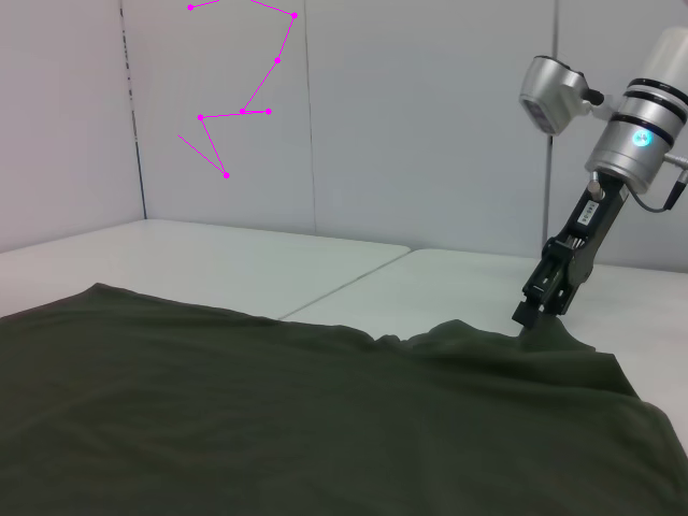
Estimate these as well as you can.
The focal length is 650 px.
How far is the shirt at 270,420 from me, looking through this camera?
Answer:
~495 millimetres
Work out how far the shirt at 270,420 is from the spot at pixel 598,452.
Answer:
~231 millimetres
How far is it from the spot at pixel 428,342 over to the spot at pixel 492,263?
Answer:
~321 millimetres
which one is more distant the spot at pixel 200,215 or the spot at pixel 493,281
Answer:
The spot at pixel 200,215
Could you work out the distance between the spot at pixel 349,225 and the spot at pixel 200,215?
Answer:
~311 millimetres
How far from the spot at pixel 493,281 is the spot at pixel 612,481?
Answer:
~435 millimetres
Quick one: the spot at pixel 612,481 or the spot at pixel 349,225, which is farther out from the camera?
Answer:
The spot at pixel 349,225
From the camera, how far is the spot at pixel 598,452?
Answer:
~439 millimetres
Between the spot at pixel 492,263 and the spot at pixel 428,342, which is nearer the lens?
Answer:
The spot at pixel 428,342
